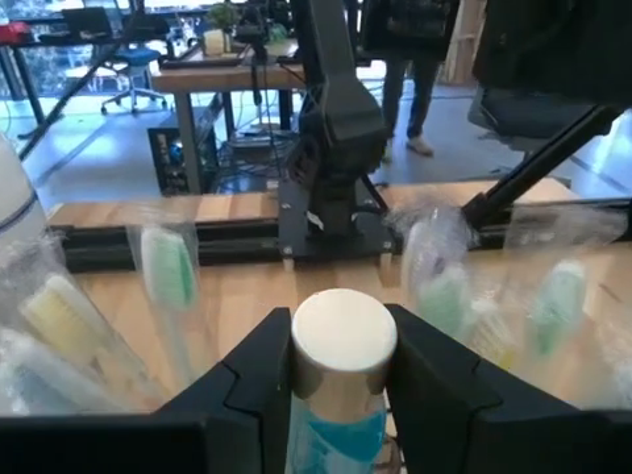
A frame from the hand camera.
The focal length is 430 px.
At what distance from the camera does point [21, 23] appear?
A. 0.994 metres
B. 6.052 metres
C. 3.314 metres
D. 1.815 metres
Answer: C
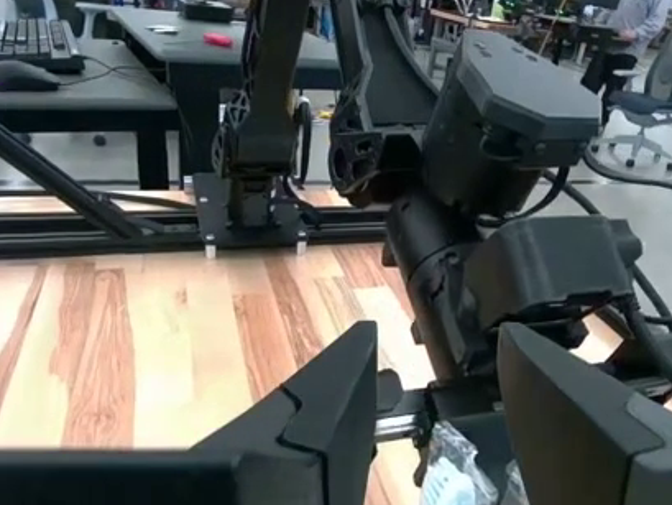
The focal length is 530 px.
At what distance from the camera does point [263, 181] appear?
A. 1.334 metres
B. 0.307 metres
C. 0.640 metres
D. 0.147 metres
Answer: C
